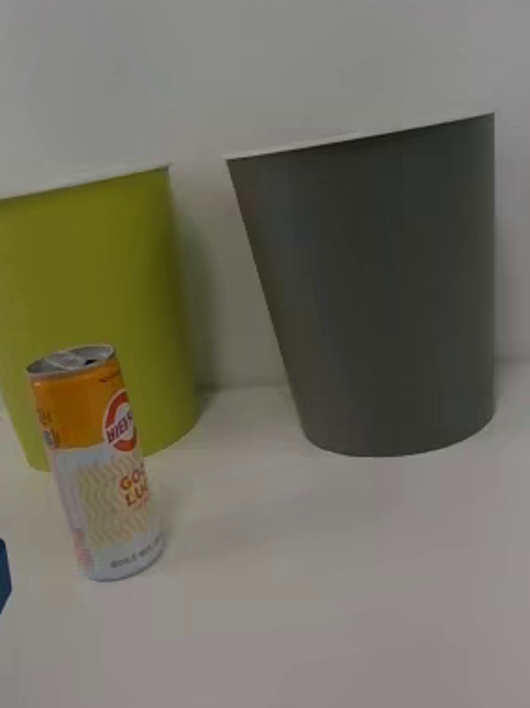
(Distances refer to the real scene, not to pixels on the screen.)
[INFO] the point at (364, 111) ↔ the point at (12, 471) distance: 43.6 centimeters.
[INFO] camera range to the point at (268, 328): 73.0 centimeters.
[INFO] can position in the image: (100, 487)
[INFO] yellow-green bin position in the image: (68, 300)
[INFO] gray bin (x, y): (379, 293)
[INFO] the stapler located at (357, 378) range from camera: Not in the image.
